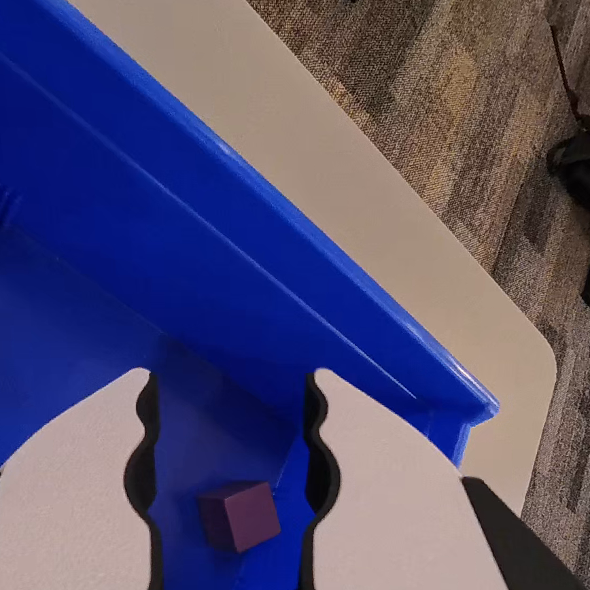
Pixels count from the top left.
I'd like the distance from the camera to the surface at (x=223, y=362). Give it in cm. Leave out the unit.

25.3

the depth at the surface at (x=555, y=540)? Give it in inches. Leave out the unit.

65.8

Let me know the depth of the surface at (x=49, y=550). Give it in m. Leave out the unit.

0.068

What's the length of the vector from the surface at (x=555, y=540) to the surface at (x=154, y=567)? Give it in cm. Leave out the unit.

194.7

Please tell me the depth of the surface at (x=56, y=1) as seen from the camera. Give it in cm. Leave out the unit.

14.4

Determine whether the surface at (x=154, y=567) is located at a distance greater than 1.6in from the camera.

Yes.

